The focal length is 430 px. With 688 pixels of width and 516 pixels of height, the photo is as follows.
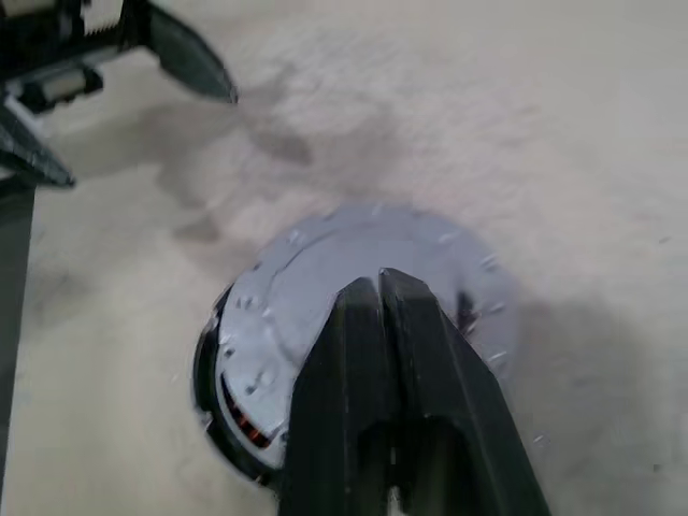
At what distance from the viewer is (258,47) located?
37.0 centimetres

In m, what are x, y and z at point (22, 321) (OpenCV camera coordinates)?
(-0.157, 0.033, 0.208)

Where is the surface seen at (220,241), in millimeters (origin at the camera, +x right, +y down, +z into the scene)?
(-62, -8, 225)

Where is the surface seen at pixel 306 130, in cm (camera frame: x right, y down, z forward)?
(-2.1, -8.3, 28.0)

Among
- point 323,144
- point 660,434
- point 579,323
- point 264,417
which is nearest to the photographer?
point 264,417

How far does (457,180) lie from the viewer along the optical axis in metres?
0.232

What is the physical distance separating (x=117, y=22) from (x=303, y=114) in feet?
0.405

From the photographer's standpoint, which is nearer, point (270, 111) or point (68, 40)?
point (68, 40)

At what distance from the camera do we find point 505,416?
0.197ft

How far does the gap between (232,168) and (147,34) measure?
0.088m

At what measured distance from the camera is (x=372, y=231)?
0.401 ft

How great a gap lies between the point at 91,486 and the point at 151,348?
0.182 feet

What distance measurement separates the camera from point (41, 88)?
198 mm

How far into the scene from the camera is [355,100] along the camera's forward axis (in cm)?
29.8

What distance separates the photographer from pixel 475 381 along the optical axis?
2.48 inches

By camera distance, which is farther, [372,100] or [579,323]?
[372,100]

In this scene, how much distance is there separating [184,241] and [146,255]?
2.1cm

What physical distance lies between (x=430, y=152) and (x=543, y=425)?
0.161 meters

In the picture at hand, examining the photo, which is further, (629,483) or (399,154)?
(399,154)

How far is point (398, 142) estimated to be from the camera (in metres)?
0.261

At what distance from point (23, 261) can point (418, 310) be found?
24.4 centimetres

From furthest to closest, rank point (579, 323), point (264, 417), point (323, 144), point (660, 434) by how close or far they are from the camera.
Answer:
point (323, 144) > point (579, 323) > point (660, 434) > point (264, 417)

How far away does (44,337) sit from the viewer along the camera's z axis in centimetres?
20.1
